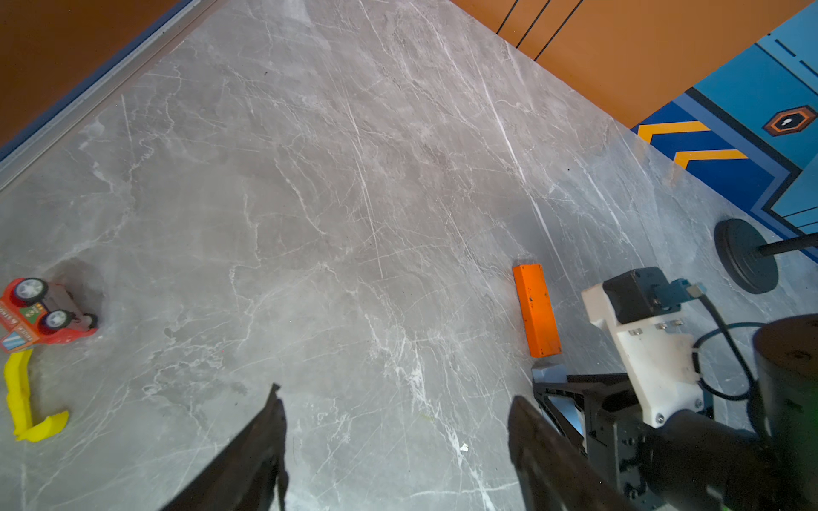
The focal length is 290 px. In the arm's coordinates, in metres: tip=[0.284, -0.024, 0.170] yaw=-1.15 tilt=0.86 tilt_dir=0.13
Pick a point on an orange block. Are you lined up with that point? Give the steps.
Orange block: pixel (532, 290)
Spot straight below the gripper: (339, 382)
Offset right in the image ≈ 0.195 m
Offset up in the image ≈ 0.081 m
Image right, in the arm's axes = (cos(yaw), sin(yaw)) = (cos(-1.15), sin(-1.15)) = (0.408, -0.913)
Image up, in the arm's axes = (-sin(yaw), cos(yaw)) = (0.913, 0.408)
Move = offset right · image right + offset up · image up = 0.195 · (0.408, -0.913) + 0.081 · (0.913, 0.408) = (0.154, -0.145) m
Target = tip + move = (0.284, -0.024) + (0.154, -0.145) = (0.438, -0.169) m
Distance to move = √(0.154² + (-0.145)²) = 0.212 m
Lined up (within 0.02 m)? 0.212 ≥ 0.02, so no
